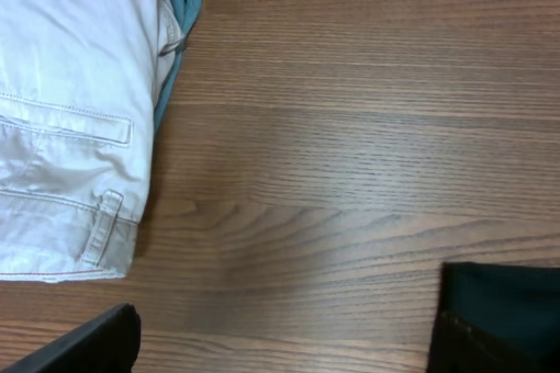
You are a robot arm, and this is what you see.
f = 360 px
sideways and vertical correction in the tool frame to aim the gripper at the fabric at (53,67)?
You'd move 166 mm left and 45 mm up.
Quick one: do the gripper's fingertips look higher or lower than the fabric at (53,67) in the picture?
The gripper's fingertips are lower in the picture.
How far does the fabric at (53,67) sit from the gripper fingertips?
Something like 259 mm.
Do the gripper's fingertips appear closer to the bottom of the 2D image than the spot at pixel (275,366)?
No.
